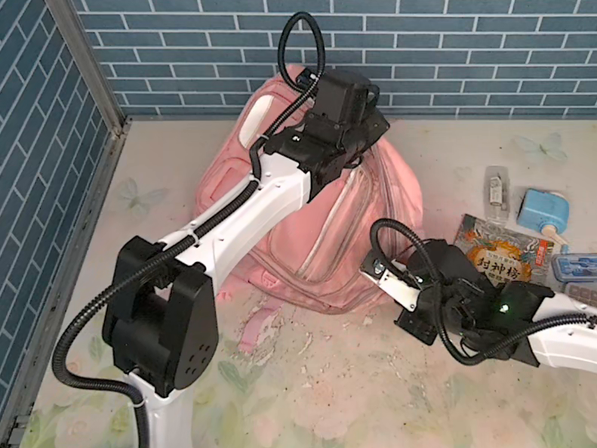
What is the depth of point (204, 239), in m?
0.526
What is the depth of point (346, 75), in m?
0.706
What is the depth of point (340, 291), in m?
0.899
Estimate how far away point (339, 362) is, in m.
0.892
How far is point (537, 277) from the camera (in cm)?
98.6
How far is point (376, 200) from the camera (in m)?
0.881
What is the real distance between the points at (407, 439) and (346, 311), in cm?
20.5
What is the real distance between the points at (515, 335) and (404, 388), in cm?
34.4
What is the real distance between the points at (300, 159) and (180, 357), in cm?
24.4
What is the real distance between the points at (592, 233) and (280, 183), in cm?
70.2
